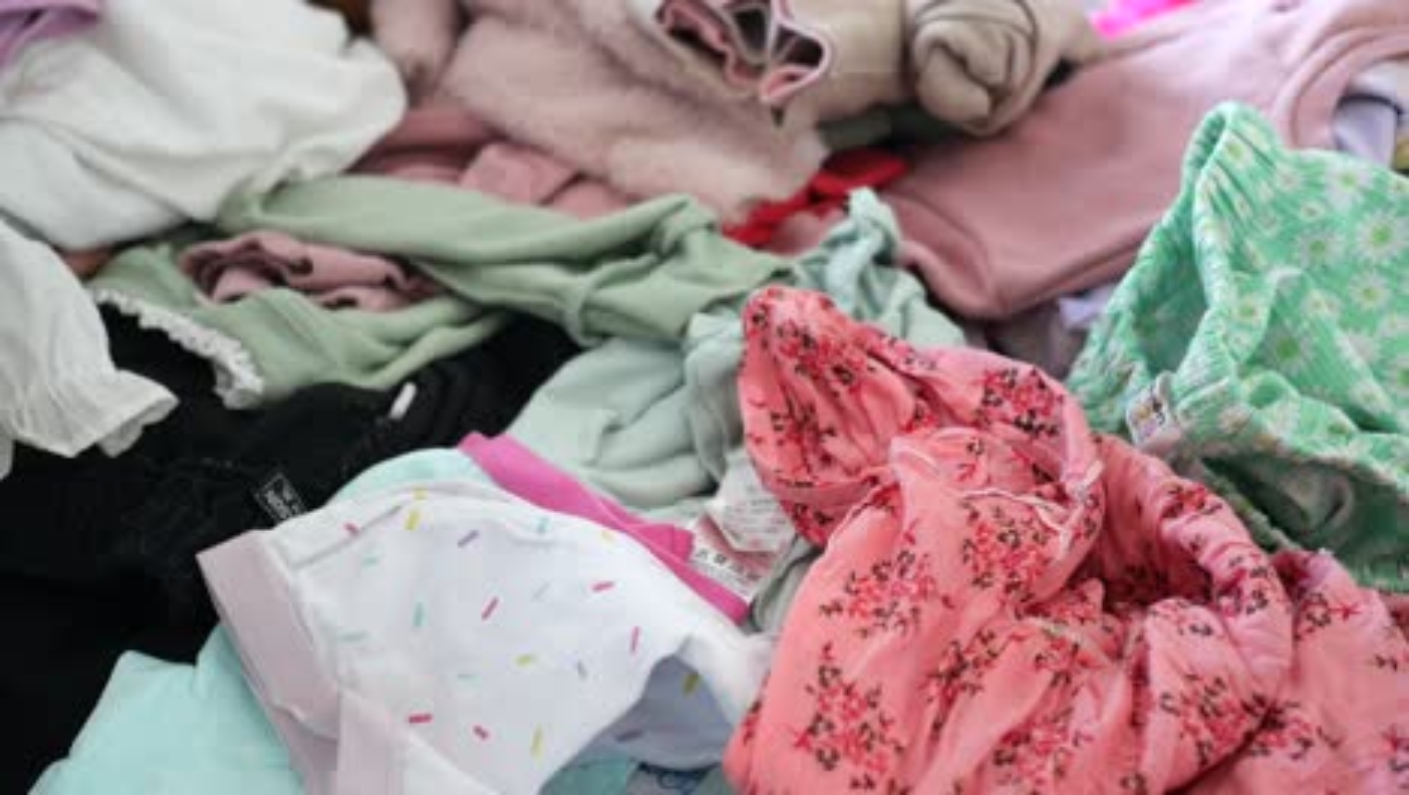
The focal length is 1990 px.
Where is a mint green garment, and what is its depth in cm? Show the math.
Pixel: (459, 257)
Opposite edges: (103, 299), (784, 263)
Size in pixels = sqrt((784 - 103)**2 + (299 - 263)**2) = 682 px
Actual size ~ 35.4 cm
Distance = focal length * actual size / size in pixels = 1990 * 35.4 / 682 = 103.3 cm
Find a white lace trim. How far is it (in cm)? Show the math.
Pixel: (197, 341)
Opposite edges: (97, 287), (263, 392)
Size in pixels = sqrt((263 - 97)**2 + (392 - 287)**2) = 196 px
Actual size ~ 9.7 cm
Distance = focal length * actual size / size in pixels = 1990 * 9.7 / 196 = 98.5 cm
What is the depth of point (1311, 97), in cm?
103.6
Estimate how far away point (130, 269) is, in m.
1.025
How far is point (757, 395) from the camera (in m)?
0.940
